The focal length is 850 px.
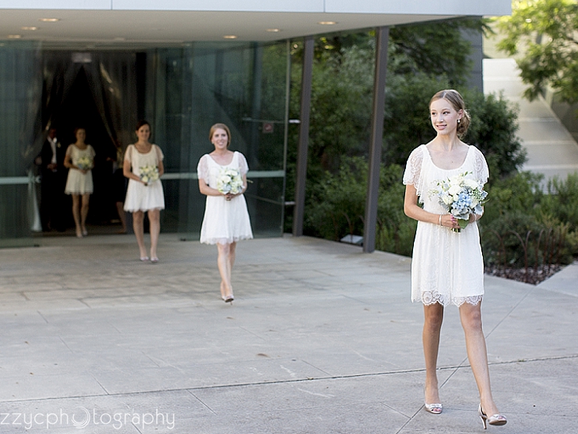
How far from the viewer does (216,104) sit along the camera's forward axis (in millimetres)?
13909

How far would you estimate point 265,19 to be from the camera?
400 inches

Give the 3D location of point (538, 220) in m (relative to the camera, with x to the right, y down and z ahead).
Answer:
(3.73, 0.05, 12.59)

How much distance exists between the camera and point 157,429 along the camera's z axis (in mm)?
4891

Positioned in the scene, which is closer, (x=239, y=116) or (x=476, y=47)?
(x=239, y=116)

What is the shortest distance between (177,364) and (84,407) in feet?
3.79

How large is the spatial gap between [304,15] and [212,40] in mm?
4037

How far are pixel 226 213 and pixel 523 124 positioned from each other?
20656 millimetres

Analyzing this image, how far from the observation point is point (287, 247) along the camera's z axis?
42.9ft

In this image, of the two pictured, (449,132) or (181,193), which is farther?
(181,193)

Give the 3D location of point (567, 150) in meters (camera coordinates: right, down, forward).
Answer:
(8.67, -2.07, 26.22)

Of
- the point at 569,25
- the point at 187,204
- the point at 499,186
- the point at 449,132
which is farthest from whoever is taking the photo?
the point at 569,25

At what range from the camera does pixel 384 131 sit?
18.3 meters

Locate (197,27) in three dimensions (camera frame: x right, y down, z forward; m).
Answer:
(-1.19, -2.48, 11.11)

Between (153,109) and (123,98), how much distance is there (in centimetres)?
148

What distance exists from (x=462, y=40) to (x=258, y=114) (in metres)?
9.19

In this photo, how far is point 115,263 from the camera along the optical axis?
11.5 m

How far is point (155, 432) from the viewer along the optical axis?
485 centimetres

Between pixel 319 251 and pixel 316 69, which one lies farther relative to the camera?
pixel 316 69

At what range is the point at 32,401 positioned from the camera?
5.42 metres

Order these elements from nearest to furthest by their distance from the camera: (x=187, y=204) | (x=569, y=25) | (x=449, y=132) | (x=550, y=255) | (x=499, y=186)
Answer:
(x=449, y=132), (x=550, y=255), (x=187, y=204), (x=499, y=186), (x=569, y=25)

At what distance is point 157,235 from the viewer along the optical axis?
37.2 ft

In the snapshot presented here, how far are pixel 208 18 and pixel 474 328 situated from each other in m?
6.20
